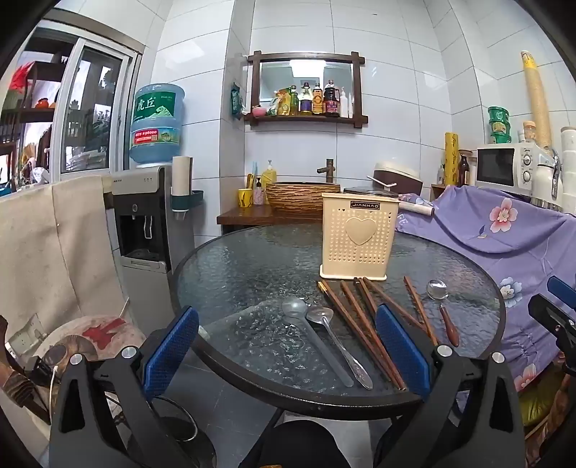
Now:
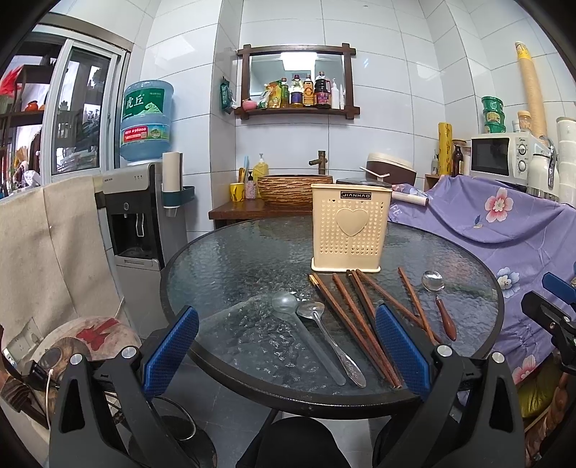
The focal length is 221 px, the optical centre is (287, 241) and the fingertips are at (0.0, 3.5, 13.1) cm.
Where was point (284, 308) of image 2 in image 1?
[295, 313]
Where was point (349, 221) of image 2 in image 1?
[358, 230]
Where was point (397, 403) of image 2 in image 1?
[402, 404]
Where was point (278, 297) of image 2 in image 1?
[288, 303]
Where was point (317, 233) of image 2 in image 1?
[327, 241]
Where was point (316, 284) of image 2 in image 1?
[325, 290]
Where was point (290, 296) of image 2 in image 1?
[300, 302]
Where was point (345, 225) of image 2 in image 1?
[354, 234]
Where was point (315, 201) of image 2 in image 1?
[325, 210]
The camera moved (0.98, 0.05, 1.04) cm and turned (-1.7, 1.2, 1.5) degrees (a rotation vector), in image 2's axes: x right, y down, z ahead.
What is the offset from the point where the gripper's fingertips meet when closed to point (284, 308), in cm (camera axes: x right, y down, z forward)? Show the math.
In image 1: (295, 313)
Lens distortion: small
With the camera's turn undone = (295, 313) rotated by (1.7, -1.2, -1.5) degrees = (292, 306)
Parallax in x = 292 - 284 = 8 px, too small to triangulate
Depth by eye ≈ 29.2 cm
Right of the camera ≈ -0.4 cm
Down from the camera ≈ 9.1 cm
From the fingertips = (right, down, depth) - fingertips = (-0.4, 9.1, 29.2) - (0.0, 3.5, 13.1) = (-0.4, 5.6, 16.1) cm
Is that point where the fingertips would close? no
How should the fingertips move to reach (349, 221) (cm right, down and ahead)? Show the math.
In image 1: (358, 230)
Lens distortion: small
With the camera's turn undone = (358, 230) rotated by (1.7, -1.2, -1.5) degrees = (353, 222)
Parallax in x = 353 - 349 = 4 px, too small to triangulate
Depth by eye ≈ 36.8 cm
Right of the camera ≈ 10.6 cm
Down from the camera ≈ -3.5 cm
From the fingertips = (right, down, depth) - fingertips = (10.6, -3.5, 36.8) - (0.0, 3.5, 13.1) = (10.6, -7.0, 23.7) cm
Is that point where the fingertips would close? no
